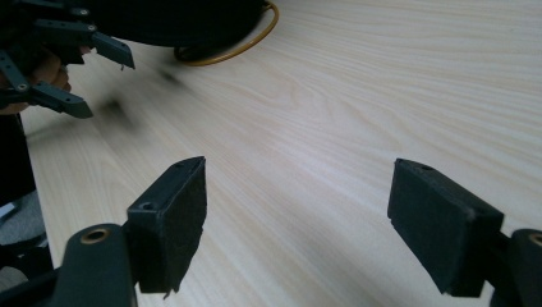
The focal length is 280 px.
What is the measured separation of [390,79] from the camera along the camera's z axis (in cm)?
23.5

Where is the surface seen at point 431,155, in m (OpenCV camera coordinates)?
(0.105, 0.001, 0.181)

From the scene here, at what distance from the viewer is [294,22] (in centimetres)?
35.0

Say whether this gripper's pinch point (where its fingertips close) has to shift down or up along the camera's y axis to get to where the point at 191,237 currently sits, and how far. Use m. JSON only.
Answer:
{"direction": "down", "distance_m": 0.019}

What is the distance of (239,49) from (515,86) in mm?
270

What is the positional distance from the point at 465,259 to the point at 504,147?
144 millimetres

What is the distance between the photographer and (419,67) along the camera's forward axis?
0.234 meters

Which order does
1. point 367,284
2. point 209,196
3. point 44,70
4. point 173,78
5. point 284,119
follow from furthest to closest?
point 173,78 > point 44,70 > point 284,119 > point 209,196 > point 367,284

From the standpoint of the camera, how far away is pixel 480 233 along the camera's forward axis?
6.4 cm

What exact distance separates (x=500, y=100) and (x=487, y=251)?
0.175 meters

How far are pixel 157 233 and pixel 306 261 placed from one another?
0.391 ft

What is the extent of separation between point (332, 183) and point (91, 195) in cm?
22.9

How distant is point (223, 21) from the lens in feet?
1.103

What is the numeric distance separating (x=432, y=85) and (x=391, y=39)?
0.256 feet

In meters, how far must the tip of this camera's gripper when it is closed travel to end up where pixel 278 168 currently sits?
0.103

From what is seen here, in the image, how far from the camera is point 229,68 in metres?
0.331

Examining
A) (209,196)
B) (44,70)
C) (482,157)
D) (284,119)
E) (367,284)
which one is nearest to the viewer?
(367,284)

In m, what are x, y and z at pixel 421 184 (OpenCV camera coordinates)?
(0.044, 0.009, 0.081)

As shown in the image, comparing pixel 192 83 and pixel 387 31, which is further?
pixel 192 83

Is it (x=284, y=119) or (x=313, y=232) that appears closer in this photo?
(x=313, y=232)

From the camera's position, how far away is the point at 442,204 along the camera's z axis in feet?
0.236

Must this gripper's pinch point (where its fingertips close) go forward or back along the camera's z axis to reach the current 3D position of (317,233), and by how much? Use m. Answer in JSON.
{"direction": "forward", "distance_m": 0.061}

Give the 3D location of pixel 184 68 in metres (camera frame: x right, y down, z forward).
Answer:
(-0.114, -0.113, 0.368)

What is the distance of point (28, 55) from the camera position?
259 millimetres

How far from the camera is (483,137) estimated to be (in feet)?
0.582

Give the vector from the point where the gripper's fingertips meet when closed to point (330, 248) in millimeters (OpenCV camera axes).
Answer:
(27, 50, 53)

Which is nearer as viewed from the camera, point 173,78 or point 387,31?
point 387,31
